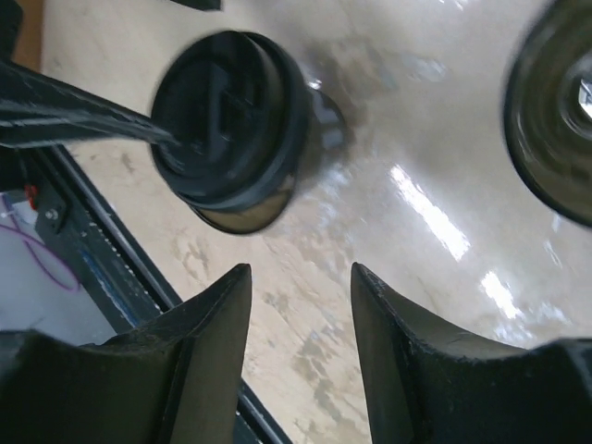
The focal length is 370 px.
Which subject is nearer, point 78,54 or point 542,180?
point 542,180

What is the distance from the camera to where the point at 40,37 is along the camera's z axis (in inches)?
15.27

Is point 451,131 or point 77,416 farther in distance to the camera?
point 451,131

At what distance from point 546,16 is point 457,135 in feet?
0.350

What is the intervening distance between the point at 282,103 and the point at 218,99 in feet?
0.100

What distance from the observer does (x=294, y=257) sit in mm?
304

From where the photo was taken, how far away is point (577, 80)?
0.178 m

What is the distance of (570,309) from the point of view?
211 millimetres

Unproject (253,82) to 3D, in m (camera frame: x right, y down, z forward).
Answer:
(-0.021, -0.062, 0.155)

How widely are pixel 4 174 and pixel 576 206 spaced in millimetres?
567

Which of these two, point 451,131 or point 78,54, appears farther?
point 78,54

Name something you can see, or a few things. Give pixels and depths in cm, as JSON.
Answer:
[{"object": "lidded cup", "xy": [232, 129], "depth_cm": 16.0}]

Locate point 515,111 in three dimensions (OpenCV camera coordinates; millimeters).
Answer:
(70, -38, 119)

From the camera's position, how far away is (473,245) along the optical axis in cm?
22.9

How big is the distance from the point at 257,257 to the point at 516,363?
0.294m

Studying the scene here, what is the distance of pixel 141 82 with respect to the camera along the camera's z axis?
1.094ft

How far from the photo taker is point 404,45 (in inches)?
8.43

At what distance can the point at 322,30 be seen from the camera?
0.775ft
